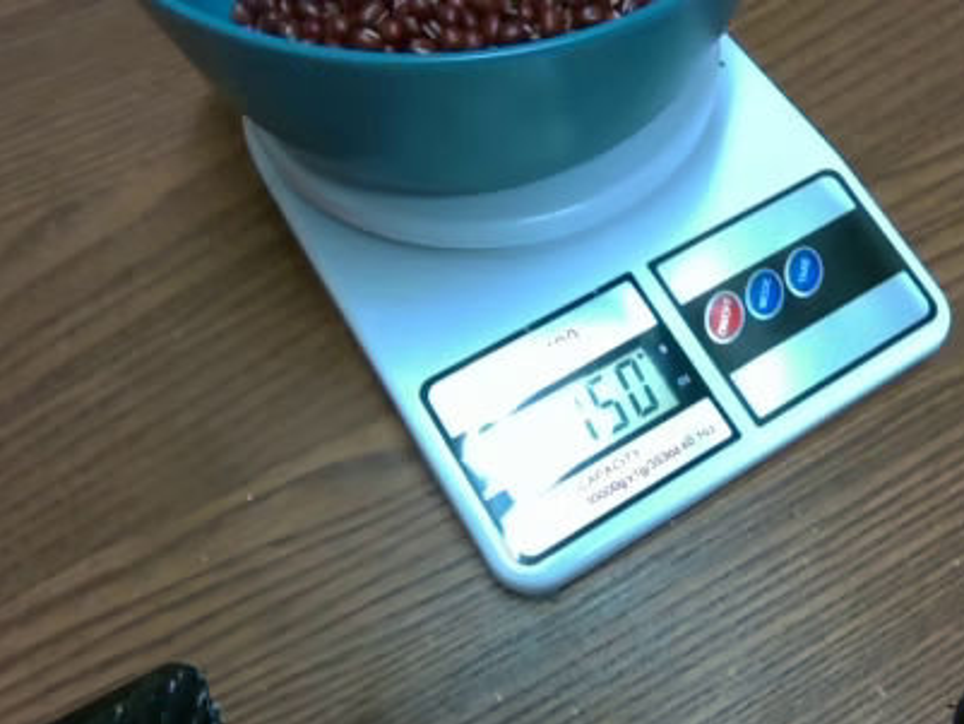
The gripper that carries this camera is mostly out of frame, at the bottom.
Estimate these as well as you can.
Input: Aligning with the bowl near 426,123. Lateral correction? Vertical correction in centimetres?
Output: Left by 3 cm / up by 6 cm.
Input: Are the gripper fingertips closer than 11 cm to the white scale near 628,316?
Output: No.
Input: Tell me how much farther the gripper must advance to line up with the bowl near 426,123. I need it in centimetres.
Output: 10 cm.
